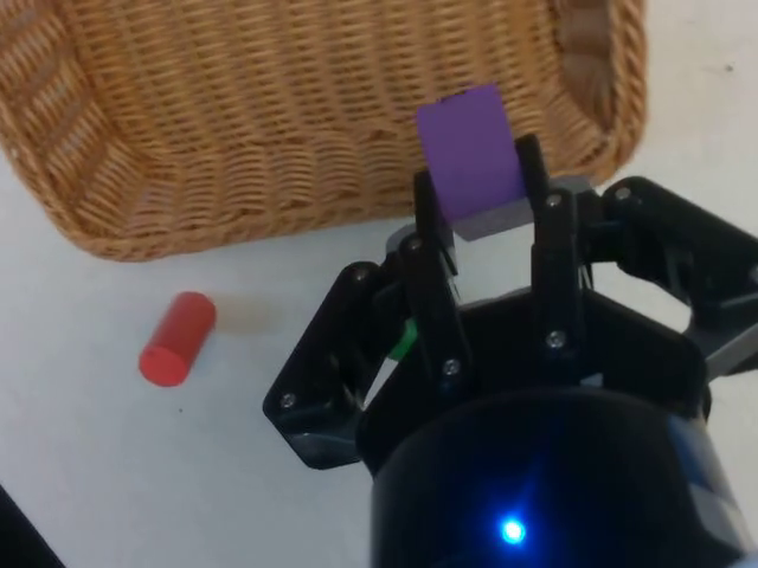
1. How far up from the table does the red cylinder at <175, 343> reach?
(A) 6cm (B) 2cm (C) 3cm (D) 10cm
A
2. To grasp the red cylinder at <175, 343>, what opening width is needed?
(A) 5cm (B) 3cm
B
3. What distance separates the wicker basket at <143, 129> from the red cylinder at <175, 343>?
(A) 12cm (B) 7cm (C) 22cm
A
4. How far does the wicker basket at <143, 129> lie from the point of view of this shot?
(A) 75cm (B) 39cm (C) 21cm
B
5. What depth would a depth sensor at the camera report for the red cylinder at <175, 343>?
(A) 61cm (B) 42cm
B
